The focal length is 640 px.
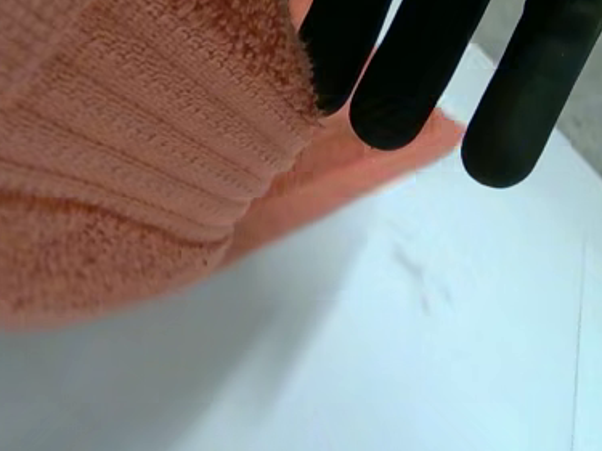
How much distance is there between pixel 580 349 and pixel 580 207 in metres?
0.187

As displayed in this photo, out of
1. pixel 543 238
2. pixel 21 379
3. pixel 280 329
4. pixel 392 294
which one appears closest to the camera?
pixel 21 379

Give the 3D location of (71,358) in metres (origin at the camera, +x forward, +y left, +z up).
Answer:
(0.166, 0.059, -0.034)

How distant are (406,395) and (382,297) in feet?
0.136

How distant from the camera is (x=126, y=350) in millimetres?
178

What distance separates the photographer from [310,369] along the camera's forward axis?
0.714 ft

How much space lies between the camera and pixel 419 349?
0.862 feet

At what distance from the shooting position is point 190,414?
0.180m

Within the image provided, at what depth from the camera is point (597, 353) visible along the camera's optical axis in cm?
37.0

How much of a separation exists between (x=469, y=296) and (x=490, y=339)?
22mm

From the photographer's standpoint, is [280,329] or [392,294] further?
[392,294]

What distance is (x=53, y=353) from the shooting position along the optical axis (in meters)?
0.164

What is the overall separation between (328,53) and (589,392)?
0.281 metres

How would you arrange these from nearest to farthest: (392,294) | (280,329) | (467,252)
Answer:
(280,329) → (392,294) → (467,252)

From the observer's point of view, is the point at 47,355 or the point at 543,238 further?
the point at 543,238

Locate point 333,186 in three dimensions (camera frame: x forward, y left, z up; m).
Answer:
(0.286, -0.015, 0.018)

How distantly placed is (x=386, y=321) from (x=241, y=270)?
0.069m

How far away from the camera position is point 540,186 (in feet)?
1.545

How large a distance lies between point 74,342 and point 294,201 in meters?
0.118

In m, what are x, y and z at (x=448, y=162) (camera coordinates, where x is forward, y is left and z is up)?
(0.385, -0.090, 0.039)

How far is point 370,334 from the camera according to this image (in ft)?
0.812

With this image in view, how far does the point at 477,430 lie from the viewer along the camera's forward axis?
25.7 cm

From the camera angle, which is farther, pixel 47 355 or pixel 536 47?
pixel 47 355
